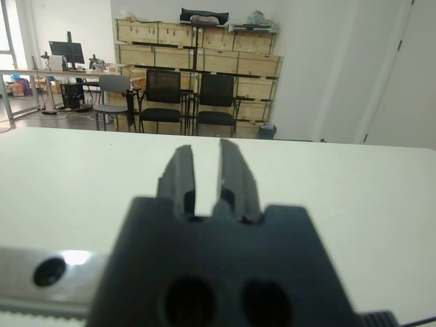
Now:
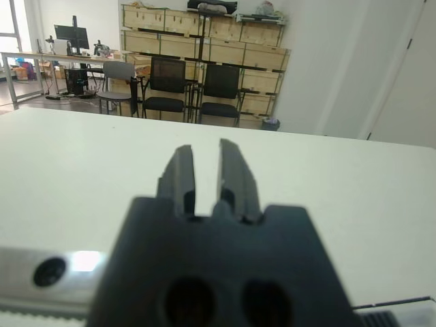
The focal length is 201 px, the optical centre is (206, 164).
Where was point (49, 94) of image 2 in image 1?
[45, 109]
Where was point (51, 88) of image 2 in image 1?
[47, 103]
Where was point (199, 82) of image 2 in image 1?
[195, 91]
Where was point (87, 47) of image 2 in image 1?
[82, 61]
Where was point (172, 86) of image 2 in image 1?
[168, 97]
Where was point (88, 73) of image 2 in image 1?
[84, 87]
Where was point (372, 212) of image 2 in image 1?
[379, 223]
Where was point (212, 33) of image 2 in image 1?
[206, 43]
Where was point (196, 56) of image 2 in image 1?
[190, 67]
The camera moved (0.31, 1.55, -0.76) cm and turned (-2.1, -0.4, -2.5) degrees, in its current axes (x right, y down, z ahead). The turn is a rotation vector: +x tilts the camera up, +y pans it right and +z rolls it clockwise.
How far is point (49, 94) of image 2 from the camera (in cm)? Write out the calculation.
Same point in image 1: (45, 109)
Lens distortion: small
Corrected for the turn = (45, 109) rotated by (2.1, 0.4, 2.5) degrees = (48, 94)
Disparity in x = 48 − 49 = -1 px, too small to triangulate
Estimated depth ≈ 328.4 cm
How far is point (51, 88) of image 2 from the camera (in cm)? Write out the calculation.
Same point in image 1: (47, 103)
Lens distortion: small
Corrected for the turn = (47, 103) rotated by (2.1, 0.4, 2.5) degrees = (50, 88)
Disparity in x = 50 − 51 = -1 px, too small to triangulate
Estimated depth ≈ 352.1 cm
